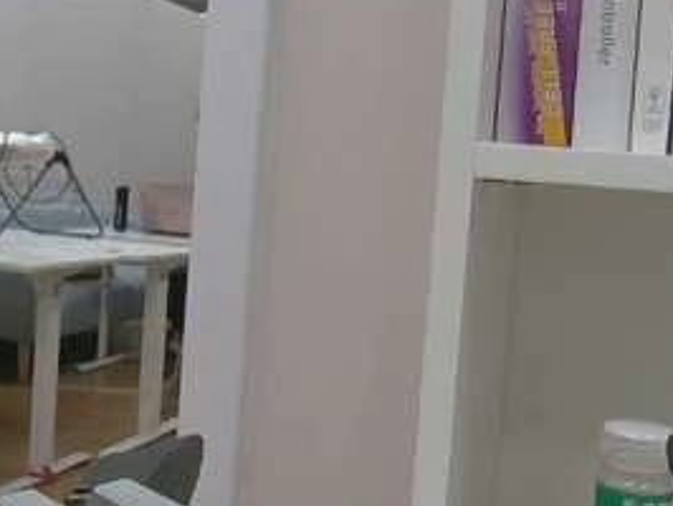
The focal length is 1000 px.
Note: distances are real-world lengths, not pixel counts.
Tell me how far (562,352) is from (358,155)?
217 millimetres

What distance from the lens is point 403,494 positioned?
781 mm

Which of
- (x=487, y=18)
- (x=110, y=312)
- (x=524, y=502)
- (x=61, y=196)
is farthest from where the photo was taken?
(x=110, y=312)

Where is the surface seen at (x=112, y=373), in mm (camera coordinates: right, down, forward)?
(-1030, 550, 4656)

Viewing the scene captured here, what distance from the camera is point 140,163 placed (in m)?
6.046

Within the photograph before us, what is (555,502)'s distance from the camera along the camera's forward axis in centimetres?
73.4

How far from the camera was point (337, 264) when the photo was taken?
2.579 feet

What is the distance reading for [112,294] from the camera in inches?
189.22

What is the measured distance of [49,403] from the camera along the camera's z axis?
3.110 metres

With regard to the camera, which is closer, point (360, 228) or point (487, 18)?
point (487, 18)

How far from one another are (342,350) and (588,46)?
0.341 m

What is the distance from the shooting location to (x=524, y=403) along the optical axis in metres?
0.737

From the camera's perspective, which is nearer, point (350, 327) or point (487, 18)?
point (487, 18)

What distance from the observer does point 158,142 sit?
622.8 centimetres

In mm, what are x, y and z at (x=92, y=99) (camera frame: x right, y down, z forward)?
(-1361, -859, 5598)

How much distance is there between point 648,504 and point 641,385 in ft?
0.724

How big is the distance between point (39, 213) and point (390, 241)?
3243 mm

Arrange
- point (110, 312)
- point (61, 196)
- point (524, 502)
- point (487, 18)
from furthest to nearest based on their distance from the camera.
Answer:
point (110, 312) > point (61, 196) > point (524, 502) > point (487, 18)

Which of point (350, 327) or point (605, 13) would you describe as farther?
point (350, 327)

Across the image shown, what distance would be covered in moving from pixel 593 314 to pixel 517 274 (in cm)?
6.2

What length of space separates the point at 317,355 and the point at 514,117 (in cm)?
31.1

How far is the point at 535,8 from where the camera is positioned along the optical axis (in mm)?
546

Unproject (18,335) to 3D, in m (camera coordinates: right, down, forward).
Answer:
(-1.325, 0.340, 4.233)
